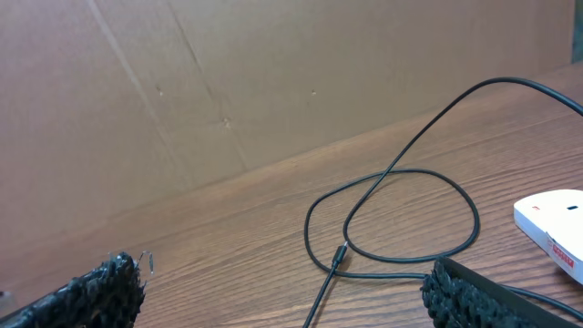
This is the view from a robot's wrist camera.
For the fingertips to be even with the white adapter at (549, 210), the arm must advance 15 cm.
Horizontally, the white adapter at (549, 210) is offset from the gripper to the right.
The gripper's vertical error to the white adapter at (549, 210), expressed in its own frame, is 8 cm down.
